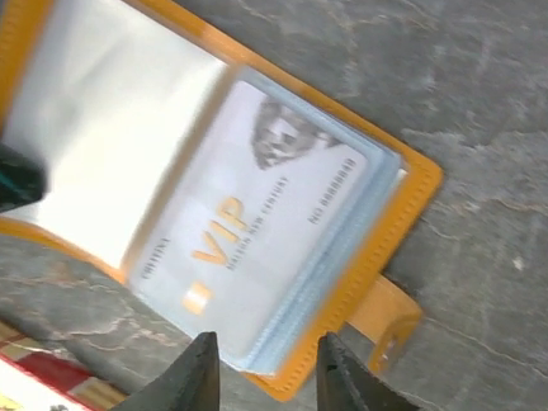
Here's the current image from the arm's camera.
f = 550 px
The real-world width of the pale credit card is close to 5.6 centimetres.
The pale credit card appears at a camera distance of 19.6 centimetres.
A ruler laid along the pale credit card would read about 9.0 centimetres.
